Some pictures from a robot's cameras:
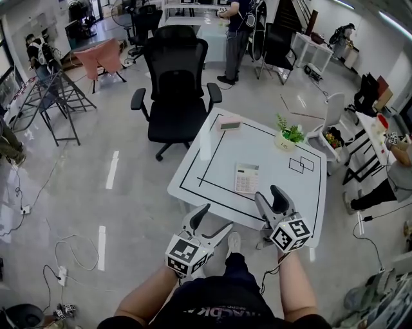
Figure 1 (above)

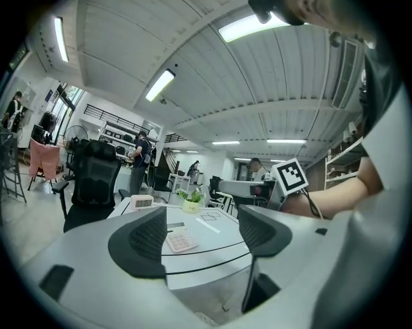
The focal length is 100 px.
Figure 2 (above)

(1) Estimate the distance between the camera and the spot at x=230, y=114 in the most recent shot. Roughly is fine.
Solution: 2.4 m.
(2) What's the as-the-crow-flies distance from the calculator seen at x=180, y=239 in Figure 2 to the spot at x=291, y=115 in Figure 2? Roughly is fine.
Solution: 3.1 m.
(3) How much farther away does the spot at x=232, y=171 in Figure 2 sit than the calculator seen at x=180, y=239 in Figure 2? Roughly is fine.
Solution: 5.1 m.
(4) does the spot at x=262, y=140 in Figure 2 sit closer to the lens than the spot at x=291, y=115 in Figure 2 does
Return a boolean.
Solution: False
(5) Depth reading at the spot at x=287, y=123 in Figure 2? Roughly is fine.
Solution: 2.1 m.
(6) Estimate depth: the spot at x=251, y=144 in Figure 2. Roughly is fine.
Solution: 4.2 m.
